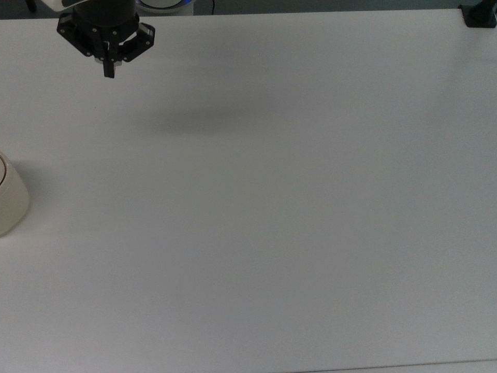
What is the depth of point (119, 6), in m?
0.534
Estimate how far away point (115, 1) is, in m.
0.525
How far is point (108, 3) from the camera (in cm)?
52.3
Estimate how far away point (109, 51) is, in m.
0.622
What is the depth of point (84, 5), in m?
0.532
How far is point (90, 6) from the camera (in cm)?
52.9
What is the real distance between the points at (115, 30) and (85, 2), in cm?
6.5
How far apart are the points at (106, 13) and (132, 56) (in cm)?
10.4
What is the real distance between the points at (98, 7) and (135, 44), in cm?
9.8
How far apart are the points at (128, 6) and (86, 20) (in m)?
0.054
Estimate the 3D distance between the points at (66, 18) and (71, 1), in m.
0.122
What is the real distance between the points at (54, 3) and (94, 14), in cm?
7.4
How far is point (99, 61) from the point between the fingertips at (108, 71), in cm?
3.2
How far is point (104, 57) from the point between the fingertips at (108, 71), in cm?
4.0
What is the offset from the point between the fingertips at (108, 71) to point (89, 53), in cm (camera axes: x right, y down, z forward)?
-1.5, -1.2, -5.3
